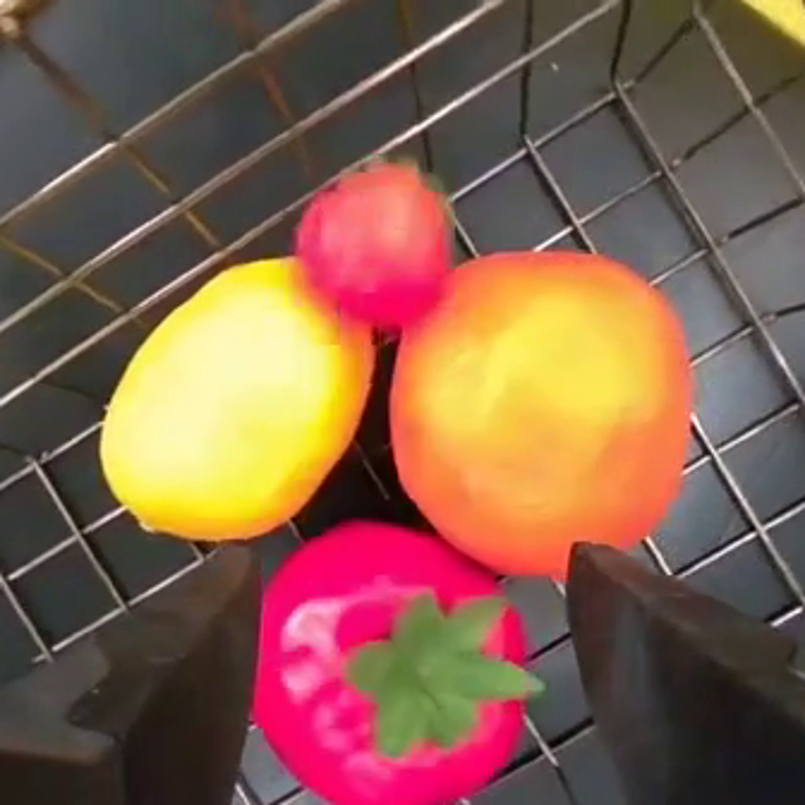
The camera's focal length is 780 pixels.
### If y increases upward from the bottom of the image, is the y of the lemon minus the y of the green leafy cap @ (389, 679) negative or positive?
positive

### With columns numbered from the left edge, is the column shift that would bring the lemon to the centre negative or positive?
positive

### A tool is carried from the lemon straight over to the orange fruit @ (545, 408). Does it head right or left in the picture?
right

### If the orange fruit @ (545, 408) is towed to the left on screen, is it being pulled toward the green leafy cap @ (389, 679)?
yes

